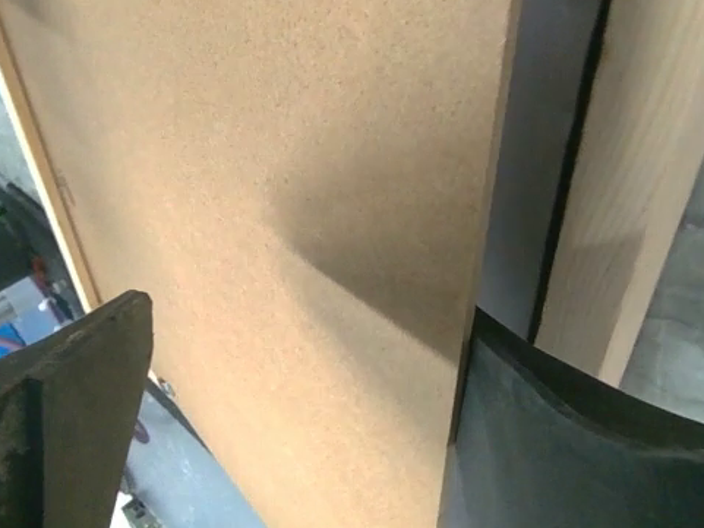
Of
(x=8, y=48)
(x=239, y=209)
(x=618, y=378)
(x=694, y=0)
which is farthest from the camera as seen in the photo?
(x=8, y=48)

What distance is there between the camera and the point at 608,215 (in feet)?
0.41

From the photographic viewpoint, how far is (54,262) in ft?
1.64

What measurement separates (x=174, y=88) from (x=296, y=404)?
11.2 cm

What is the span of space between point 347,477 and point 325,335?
0.199ft

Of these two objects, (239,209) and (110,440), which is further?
(239,209)

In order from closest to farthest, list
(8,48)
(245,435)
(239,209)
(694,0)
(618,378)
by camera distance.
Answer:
(694,0)
(618,378)
(239,209)
(245,435)
(8,48)

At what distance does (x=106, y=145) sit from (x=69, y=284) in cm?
28.1

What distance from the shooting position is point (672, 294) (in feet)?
0.45

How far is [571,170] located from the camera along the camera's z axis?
125 mm

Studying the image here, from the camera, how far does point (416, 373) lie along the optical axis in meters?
0.15

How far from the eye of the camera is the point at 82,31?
22.1 cm

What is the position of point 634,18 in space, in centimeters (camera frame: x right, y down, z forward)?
(4.6, -4.0, 10.3)

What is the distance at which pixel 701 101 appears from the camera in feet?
0.34

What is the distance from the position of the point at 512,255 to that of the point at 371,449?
0.07 metres

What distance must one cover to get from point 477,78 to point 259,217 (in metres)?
0.09

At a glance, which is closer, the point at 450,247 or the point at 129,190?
the point at 450,247

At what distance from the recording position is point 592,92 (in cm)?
11.5

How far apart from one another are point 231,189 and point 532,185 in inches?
3.44

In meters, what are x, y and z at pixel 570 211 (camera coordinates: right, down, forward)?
(0.043, -0.011, 0.129)

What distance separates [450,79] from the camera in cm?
10.2

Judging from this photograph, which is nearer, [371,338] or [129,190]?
[371,338]

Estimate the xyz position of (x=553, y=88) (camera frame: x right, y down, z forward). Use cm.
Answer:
(3.8, -3.3, 12.1)
